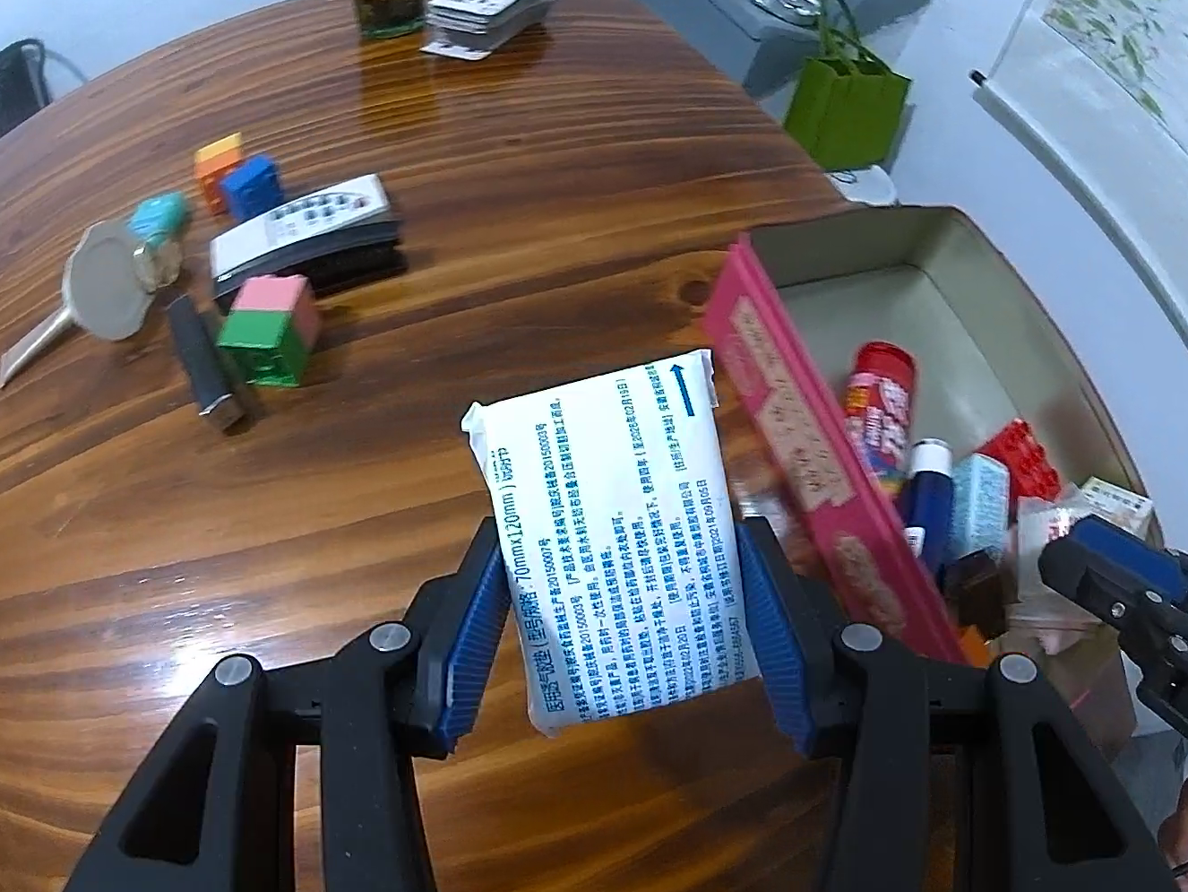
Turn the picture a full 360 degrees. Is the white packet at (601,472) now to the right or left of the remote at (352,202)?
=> right
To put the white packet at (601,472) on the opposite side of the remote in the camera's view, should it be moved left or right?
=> left
